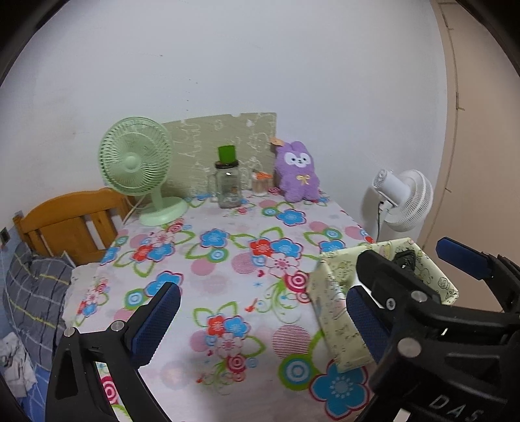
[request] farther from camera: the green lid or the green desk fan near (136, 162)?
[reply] green lid
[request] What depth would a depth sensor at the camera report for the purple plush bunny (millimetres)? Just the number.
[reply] 622
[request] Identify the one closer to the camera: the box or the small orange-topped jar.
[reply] box
